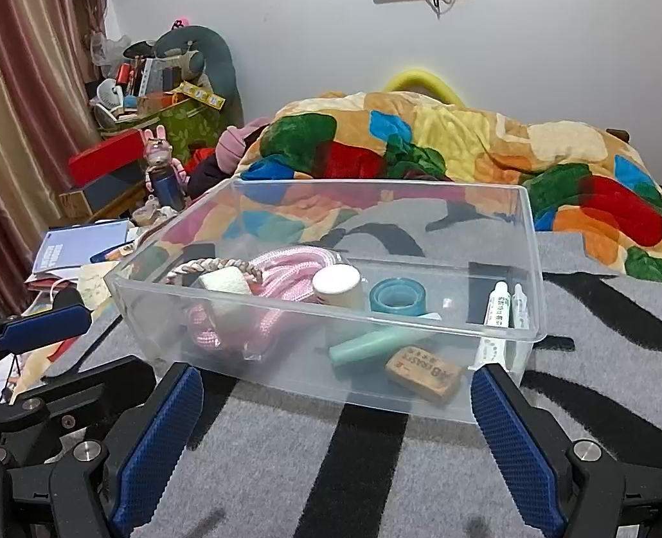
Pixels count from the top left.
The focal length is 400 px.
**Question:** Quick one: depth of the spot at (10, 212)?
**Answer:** That's 130.5 cm.

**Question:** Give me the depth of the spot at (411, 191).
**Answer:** Roughly 29.4 cm.

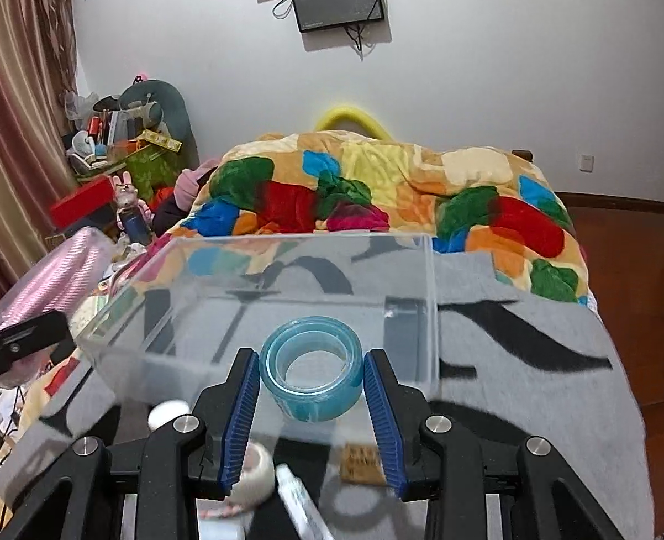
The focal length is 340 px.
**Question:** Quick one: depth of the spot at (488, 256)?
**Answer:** That's 49.9 cm.

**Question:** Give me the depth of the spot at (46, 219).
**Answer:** Roughly 133.3 cm.

